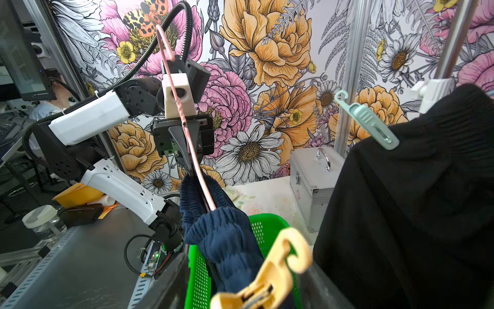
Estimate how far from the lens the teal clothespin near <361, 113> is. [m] Roughly 0.170 meters from the viewpoint.
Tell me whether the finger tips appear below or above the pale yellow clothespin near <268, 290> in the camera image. The finger tips appear above the pale yellow clothespin near <268, 290> in the camera image.
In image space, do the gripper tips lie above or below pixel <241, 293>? In the camera image, the gripper tips are above pixel <241, 293>.
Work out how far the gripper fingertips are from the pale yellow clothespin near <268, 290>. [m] The pale yellow clothespin near <268, 290> is 0.018 meters away.
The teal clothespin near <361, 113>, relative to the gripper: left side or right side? Easy: right.
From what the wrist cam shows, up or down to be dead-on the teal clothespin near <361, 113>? Needs to go up.
